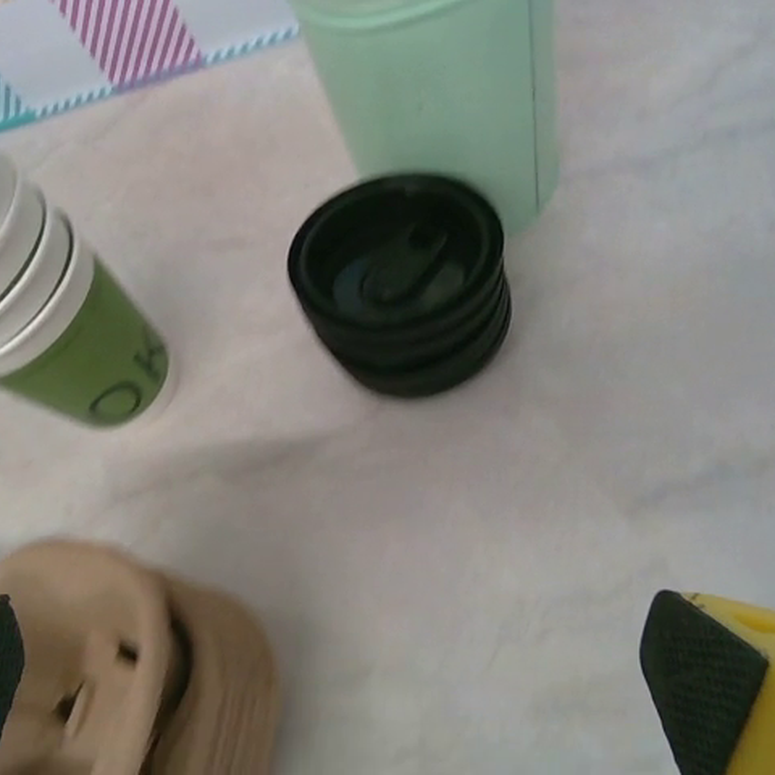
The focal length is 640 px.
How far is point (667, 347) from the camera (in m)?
0.279
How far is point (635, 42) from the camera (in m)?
0.362
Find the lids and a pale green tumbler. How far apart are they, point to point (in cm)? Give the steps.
Lids: at (401, 283), depth ≈ 27.4 cm
Pale green tumbler: at (431, 89), depth ≈ 25.1 cm
Difference in the image plane ≈ 7.4 cm
Depth difference = 27.4 - 25.1 = 2.3 cm
Total distance = √(difference in the image plane² + depth difference²) = √(7.4² + 2.3²) = 7.7 cm
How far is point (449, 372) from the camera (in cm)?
27.5
